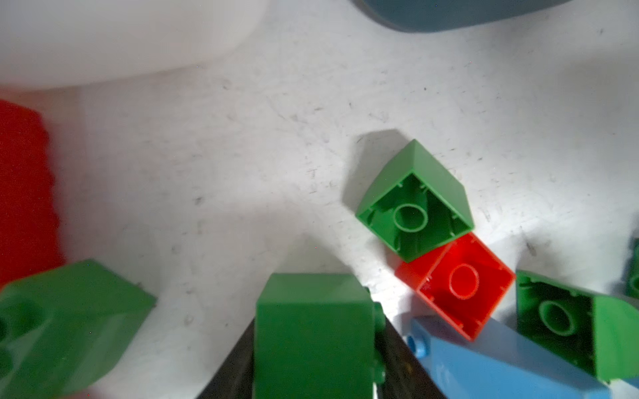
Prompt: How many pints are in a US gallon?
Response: Eight pints

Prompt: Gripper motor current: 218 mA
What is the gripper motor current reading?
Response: The gripper motor current is 218 mA.

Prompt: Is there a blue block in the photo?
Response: Yes, there is.

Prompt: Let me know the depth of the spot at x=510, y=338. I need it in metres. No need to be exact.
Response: Depth: 0.09 metres.

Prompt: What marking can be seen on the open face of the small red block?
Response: It has a round, ring-shaped tube in the middle.

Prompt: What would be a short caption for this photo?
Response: Gripper among colorful toy bricks

